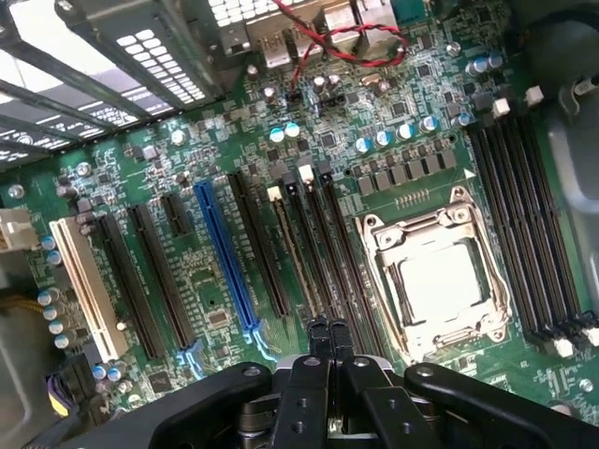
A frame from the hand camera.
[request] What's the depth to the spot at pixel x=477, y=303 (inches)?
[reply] 8.8 in
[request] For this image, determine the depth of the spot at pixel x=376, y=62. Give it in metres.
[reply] 0.213 m
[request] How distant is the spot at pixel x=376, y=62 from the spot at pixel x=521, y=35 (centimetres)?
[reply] 8.6 cm
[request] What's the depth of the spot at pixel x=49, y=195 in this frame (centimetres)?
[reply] 21.5 cm
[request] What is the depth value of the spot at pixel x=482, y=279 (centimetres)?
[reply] 22.7 cm
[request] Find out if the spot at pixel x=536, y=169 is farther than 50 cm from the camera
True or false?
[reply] False
